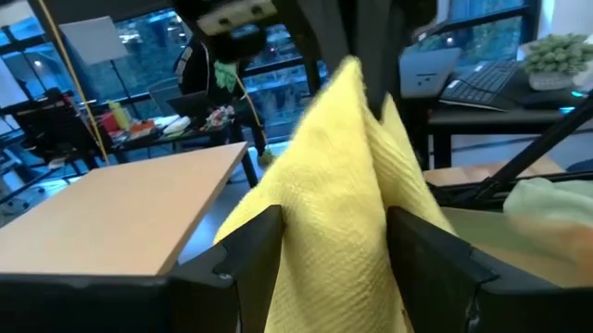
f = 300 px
The image puts the surface at 222,148 at a depth of 1176 millimetres.
The surface at 150,24 appears at a camera distance of 3161 millimetres.
Of the surface at 384,259 and the surface at 331,37, the lower depth value goes to the surface at 384,259.
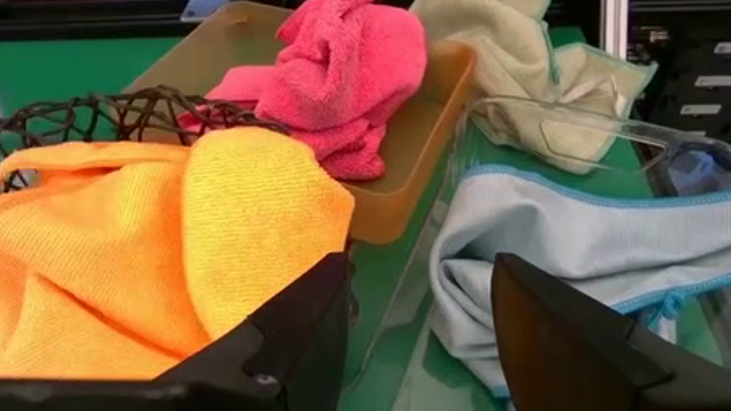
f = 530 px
The image puts the surface at 81,156 at a depth of 284 millimetres.
The surface at 485,86 appears at a camera distance of 444 millimetres.
Of the surface at 366,154 and the surface at 726,249, the lower depth value goes to the surface at 726,249.
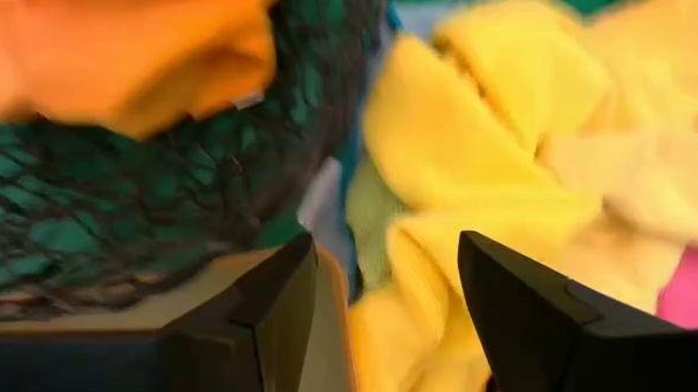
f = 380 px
The image puts the surface at 662,40 at a depth of 256 millimetres.
The surface at 480,248 appears at a camera distance of 91 millimetres.
Of the surface at 477,279 and the surface at 452,236, the lower depth value goes to the surface at 477,279.
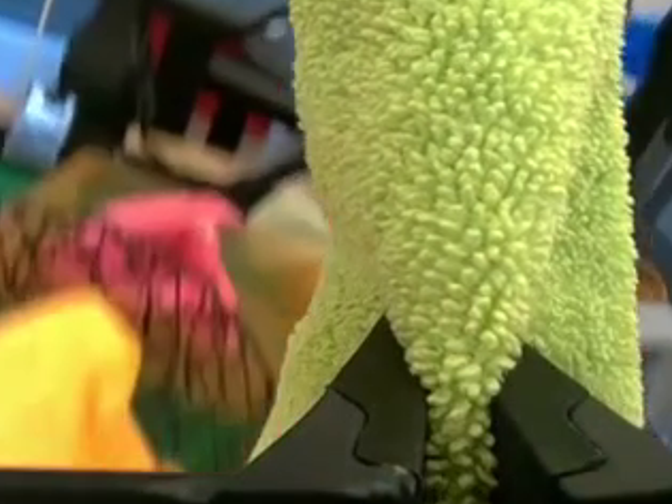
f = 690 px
The image puts the surface at 24,347 at a depth of 349 millimetres.
The surface at 197,218 appears at a camera distance of 596 millimetres.
Of the surface at 244,210 and the surface at 395,43, the lower depth value goes to the surface at 395,43.
